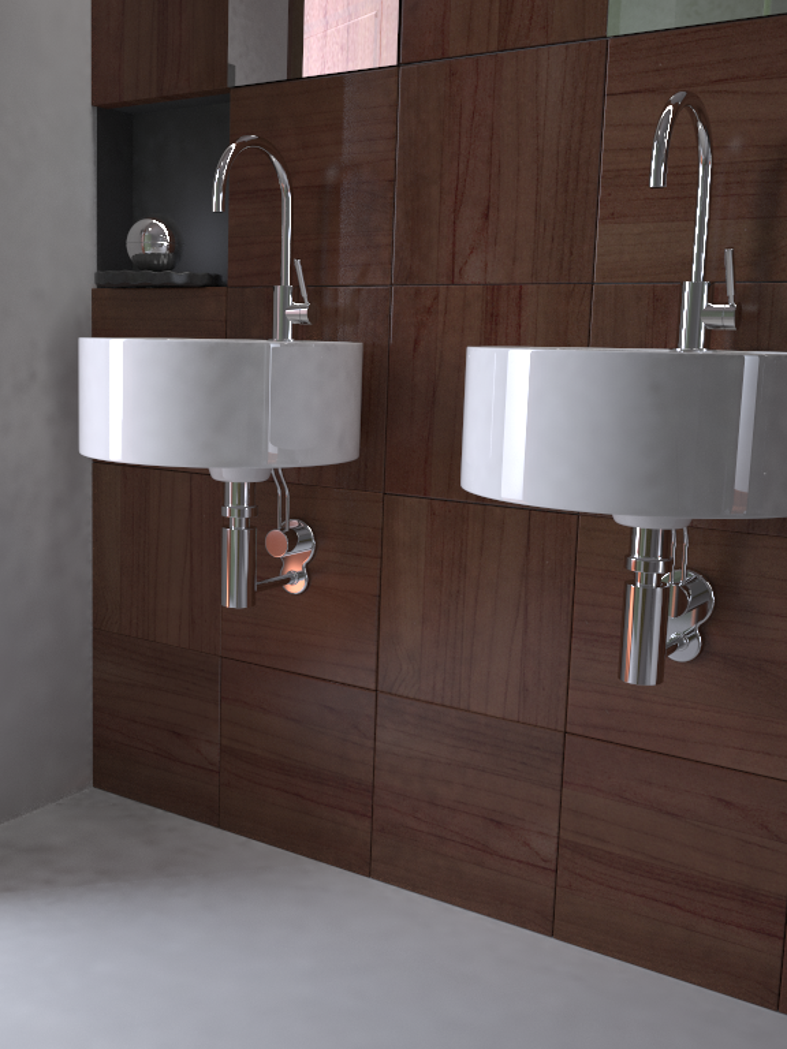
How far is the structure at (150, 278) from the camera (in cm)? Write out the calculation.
Edge pixels: (94, 278), (221, 278)
Actual size ~ 22.1 cm
Size in the image = 221 - 94 = 127 px
Focal length ~ 1210 px
Depth = focal length * actual size / size in the image = 1210 * 22.1 / 127 = 210.6 cm
